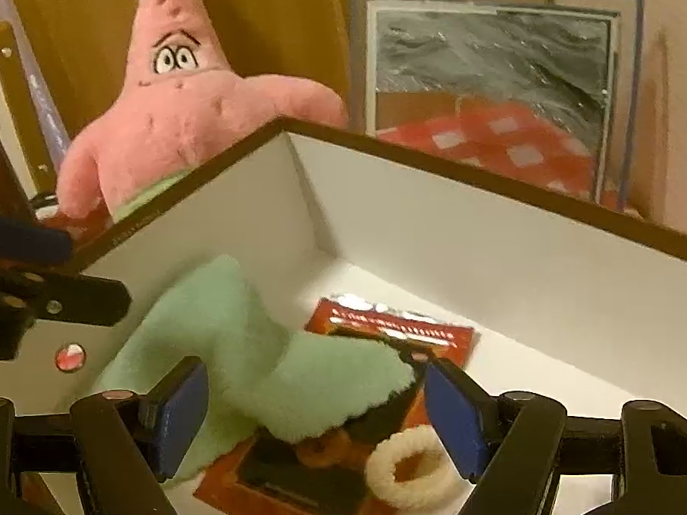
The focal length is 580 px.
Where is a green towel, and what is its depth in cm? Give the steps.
Position in the image: (294, 384)
Endpoints: (167, 291), (307, 438)
Size in pixels = √((307 − 167)² + (438 − 291)²) = 203 px
Actual size ≈ 11.9 cm
Depth = focal length × actual size ÷ size in pixels = 580 × 11.9 ÷ 203 = 34.0 cm
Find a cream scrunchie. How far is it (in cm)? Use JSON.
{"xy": [439, 478], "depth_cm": 26.1}
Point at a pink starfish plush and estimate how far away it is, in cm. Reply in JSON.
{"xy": [183, 107], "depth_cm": 40.4}
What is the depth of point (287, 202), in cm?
39.8
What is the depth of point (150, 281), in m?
0.34
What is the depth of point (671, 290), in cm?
22.2
